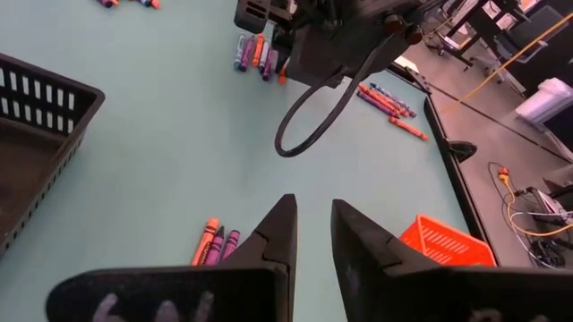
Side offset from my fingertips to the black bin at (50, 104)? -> Left by 18.4 centimeters.
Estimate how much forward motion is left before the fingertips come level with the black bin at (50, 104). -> 11.3 centimeters.
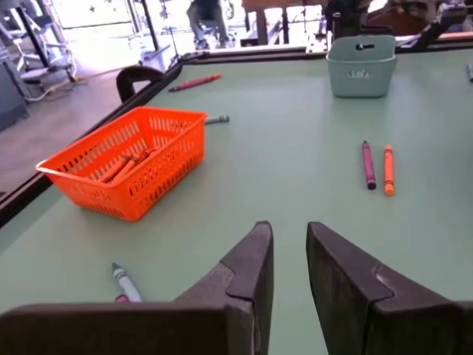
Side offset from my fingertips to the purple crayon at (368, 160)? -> Right by 11.5 centimeters.
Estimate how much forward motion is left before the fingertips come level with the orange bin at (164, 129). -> 33.9 centimeters.
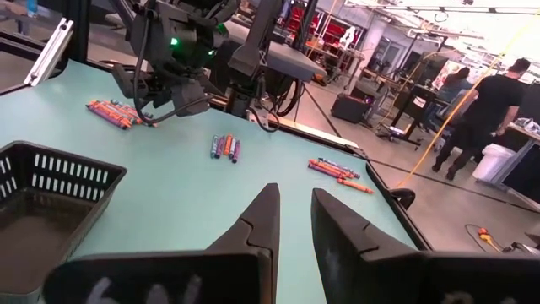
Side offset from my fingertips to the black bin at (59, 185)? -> Left by 25.0 centimeters.
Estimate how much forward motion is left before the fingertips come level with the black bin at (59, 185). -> 17.4 centimeters.
